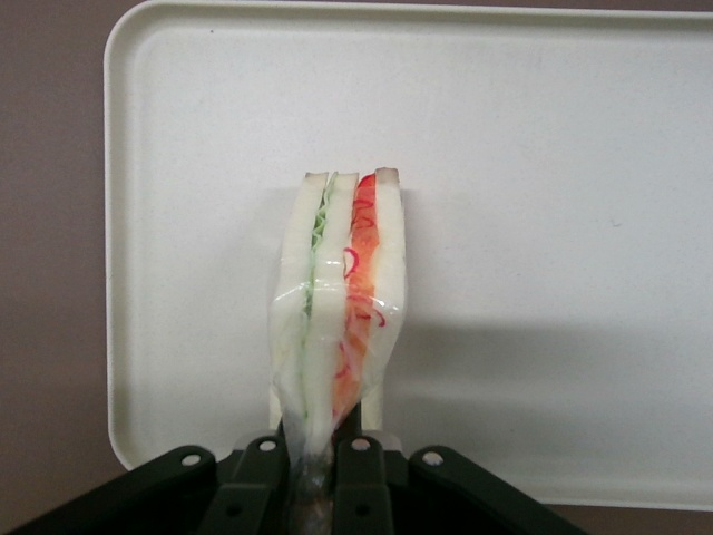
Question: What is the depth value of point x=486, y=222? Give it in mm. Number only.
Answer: 242

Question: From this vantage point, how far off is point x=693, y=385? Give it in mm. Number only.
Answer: 247

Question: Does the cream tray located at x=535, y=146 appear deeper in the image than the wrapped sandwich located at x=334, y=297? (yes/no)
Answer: yes

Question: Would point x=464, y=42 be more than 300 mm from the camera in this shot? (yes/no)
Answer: no

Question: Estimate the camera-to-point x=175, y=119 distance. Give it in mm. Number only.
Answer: 239

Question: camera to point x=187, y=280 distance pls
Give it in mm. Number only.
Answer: 246

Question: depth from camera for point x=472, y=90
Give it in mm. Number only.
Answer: 237

